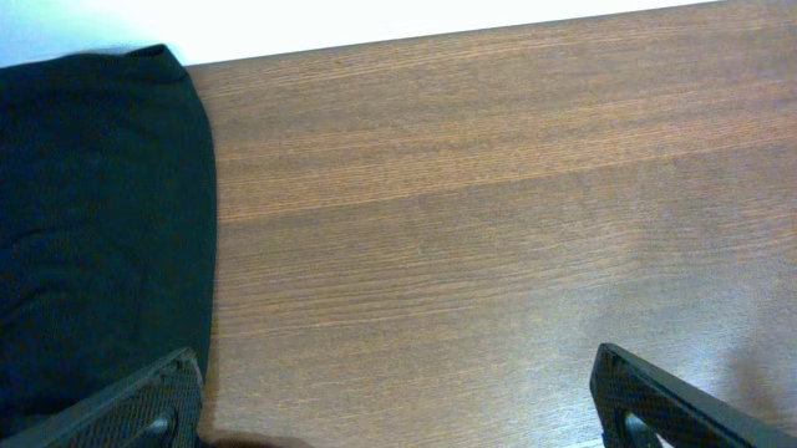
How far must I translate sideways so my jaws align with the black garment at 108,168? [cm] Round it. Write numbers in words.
Left by twenty-five centimetres.
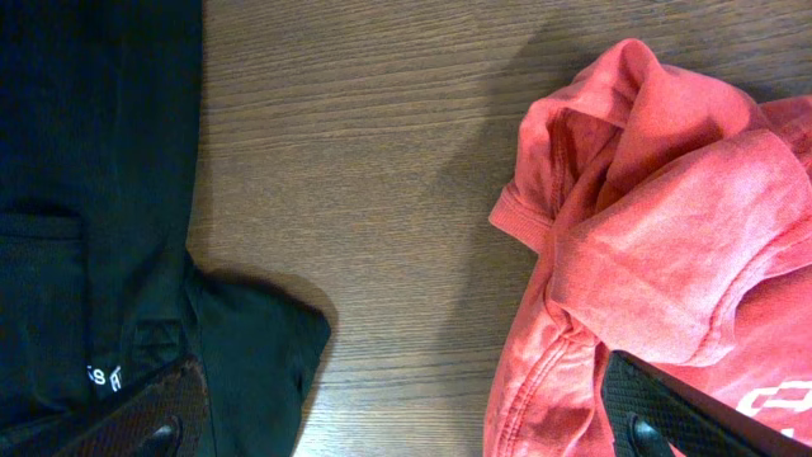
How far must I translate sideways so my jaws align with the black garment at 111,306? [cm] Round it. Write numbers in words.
Left by twenty-one centimetres.
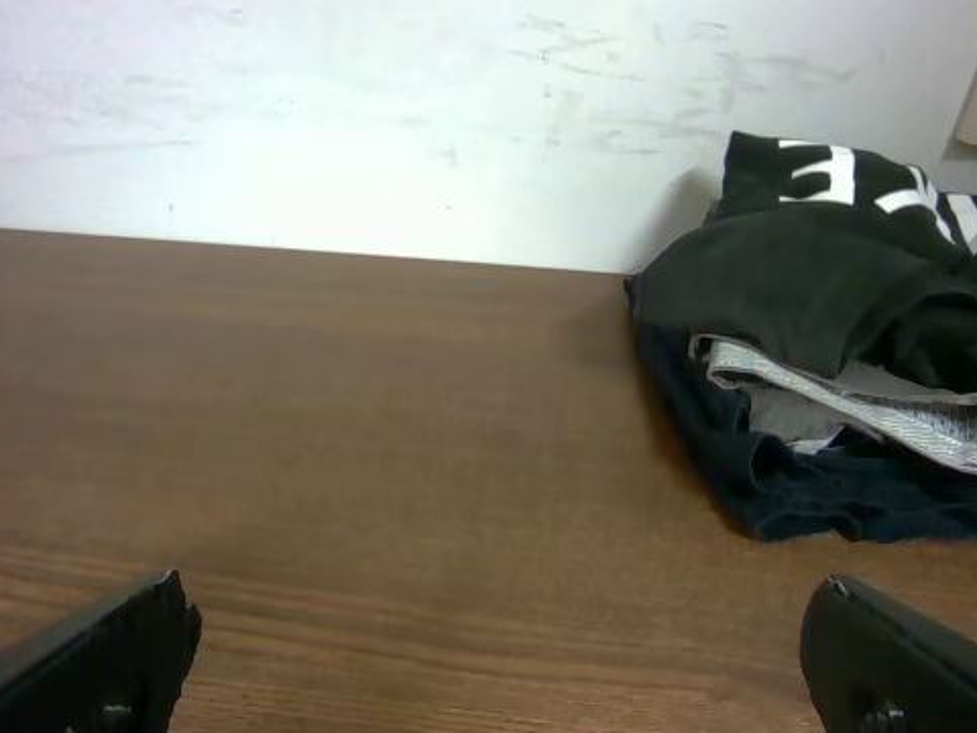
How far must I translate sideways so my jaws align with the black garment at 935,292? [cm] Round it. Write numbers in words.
Right by twenty-three centimetres.
